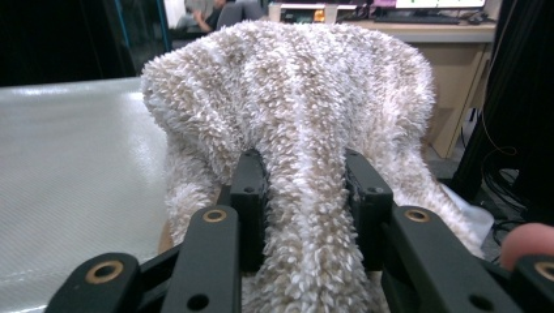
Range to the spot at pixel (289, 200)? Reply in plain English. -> Its depth is about 0.08 meters.
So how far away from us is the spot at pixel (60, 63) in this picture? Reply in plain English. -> 1.23 meters or so.
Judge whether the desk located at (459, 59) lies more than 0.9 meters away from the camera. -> yes
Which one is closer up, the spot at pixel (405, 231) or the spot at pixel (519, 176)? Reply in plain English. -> The spot at pixel (405, 231) is closer to the camera.
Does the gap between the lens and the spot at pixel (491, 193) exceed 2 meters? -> no
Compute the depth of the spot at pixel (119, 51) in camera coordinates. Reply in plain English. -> Maybe 1.31 meters.
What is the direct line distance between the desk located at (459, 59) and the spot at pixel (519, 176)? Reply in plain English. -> About 0.67 meters apart.
